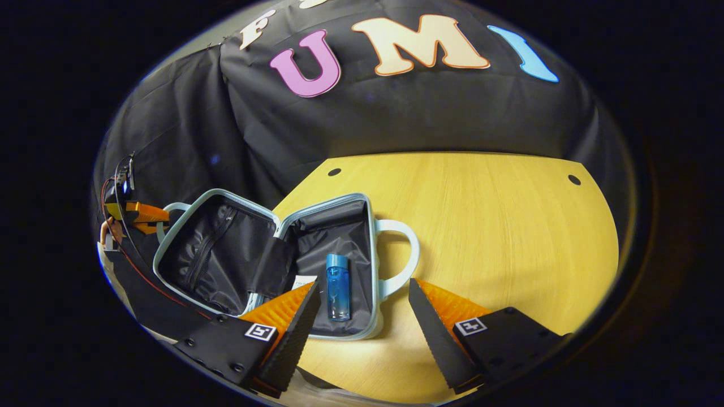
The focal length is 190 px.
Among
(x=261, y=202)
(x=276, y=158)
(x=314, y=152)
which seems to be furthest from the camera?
(x=261, y=202)

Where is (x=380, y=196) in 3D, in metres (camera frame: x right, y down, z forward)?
(0.050, -0.042, 0.516)

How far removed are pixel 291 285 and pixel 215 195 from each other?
0.320 meters

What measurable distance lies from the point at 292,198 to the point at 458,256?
60.1 cm

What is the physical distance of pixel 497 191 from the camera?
15.09 inches

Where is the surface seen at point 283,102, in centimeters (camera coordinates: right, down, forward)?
(-37.6, -58.0, 66.3)

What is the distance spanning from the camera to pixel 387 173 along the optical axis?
601 mm

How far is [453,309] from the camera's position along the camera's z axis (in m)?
0.088

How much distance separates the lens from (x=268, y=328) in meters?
0.064

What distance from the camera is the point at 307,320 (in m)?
0.100

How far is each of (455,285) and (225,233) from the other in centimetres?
49.6

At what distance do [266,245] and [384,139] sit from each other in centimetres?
58.6

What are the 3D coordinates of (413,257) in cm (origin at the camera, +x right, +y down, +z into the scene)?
(7.6, 8.1, 25.6)

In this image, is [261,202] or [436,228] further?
[261,202]

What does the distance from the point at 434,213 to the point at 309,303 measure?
1.186ft

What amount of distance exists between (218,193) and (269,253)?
0.764ft

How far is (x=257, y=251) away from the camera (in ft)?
1.153

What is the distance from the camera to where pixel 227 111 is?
74.5 centimetres

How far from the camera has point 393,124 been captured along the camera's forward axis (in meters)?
0.594

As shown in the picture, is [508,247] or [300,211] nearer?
[508,247]

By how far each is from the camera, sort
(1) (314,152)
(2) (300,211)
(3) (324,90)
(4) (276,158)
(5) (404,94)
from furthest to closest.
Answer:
(4) (276,158) → (1) (314,152) → (3) (324,90) → (5) (404,94) → (2) (300,211)

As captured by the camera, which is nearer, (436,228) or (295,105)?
(436,228)

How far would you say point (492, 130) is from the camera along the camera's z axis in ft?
1.462
